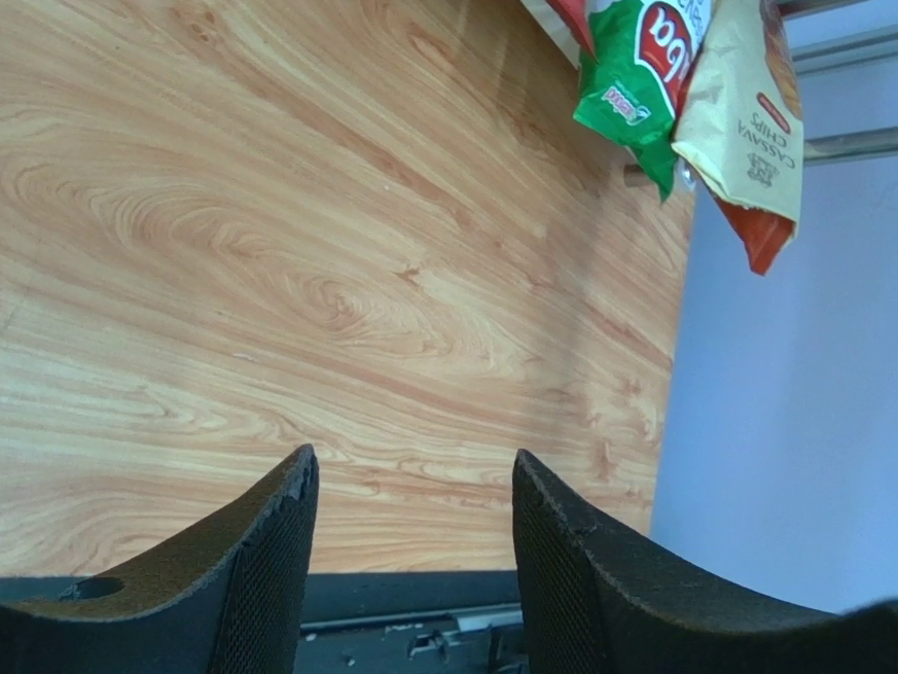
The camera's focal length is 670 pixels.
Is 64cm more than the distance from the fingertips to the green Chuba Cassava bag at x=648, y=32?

yep

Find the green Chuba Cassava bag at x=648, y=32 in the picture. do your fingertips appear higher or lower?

lower

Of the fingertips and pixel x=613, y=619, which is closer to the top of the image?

the fingertips

